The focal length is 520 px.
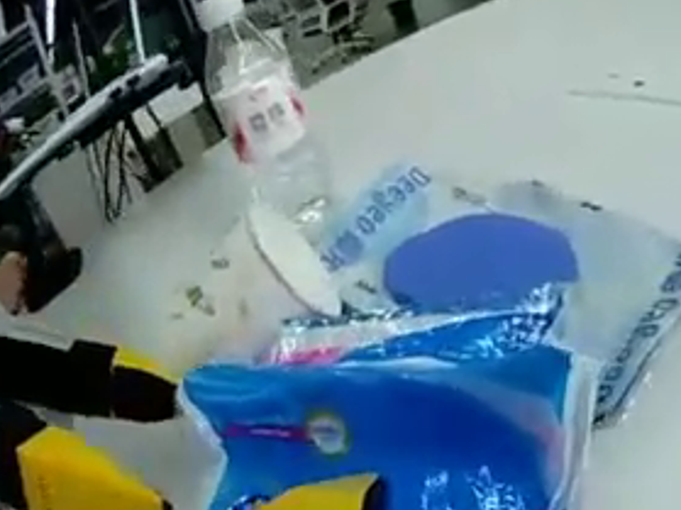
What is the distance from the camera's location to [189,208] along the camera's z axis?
0.543 m

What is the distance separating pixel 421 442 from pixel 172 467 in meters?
0.164

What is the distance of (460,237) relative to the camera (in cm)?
26.5

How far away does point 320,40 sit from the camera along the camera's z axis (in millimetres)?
4665

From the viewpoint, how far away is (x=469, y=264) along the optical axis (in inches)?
9.68

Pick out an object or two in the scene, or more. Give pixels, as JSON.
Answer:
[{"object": "clear bag", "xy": [589, 276]}]

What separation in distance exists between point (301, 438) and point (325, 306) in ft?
0.252

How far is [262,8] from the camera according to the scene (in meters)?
5.103

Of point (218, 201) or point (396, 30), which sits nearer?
point (218, 201)

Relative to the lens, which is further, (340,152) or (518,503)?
(340,152)

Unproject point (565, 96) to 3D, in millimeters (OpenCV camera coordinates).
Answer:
(186, -140, 398)

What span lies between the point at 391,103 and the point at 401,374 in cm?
44.8

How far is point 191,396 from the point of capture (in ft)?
0.559

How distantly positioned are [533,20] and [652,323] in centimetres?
63.7

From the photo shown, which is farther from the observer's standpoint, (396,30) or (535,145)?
(396,30)

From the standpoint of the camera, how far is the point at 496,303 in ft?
0.717

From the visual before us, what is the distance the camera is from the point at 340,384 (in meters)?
0.155

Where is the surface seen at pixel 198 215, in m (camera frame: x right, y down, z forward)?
(-0.147, -0.038, 0.511)
